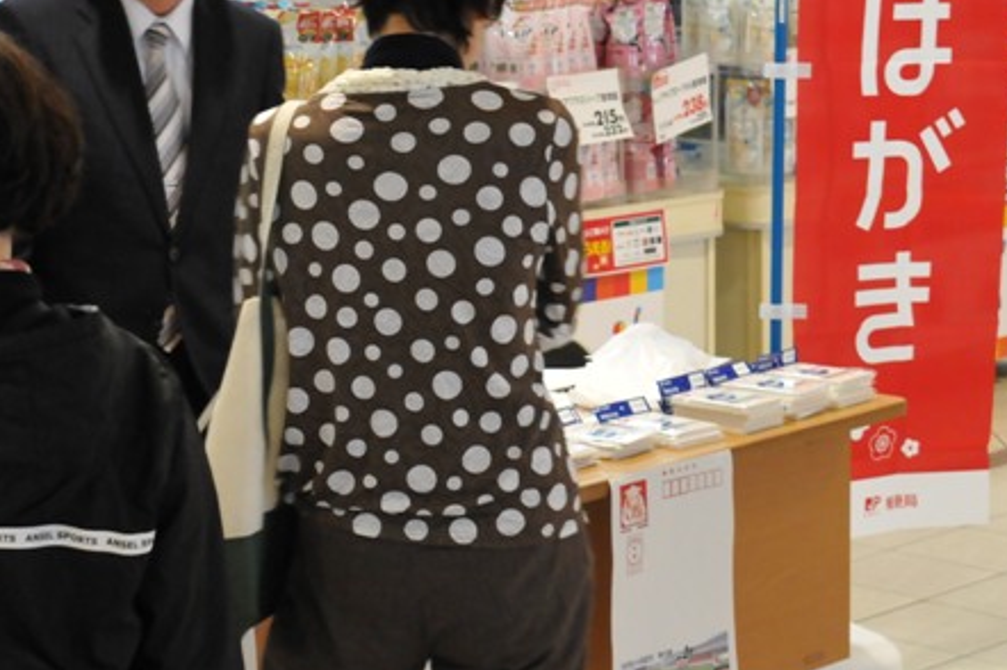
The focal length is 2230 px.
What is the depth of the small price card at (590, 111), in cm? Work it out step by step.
Endpoints: (581, 72), (598, 144)
Real size ≈ 20.5 cm
Size in the image = √((598 - 581)² + (144 - 72)²) = 74 px
Distance from the camera = focal length · real size / size in the image = 2230 · 20.5 / 74 = 617.8 cm
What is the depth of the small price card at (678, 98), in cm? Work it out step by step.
Endpoints: (706, 54), (657, 143)
Real size ≈ 25.3 cm
Size in the image = √((706 - 657)² + (143 - 54)²) = 102 px
Distance from the camera = focal length · real size / size in the image = 2230 · 25.3 / 102 = 553.1 cm
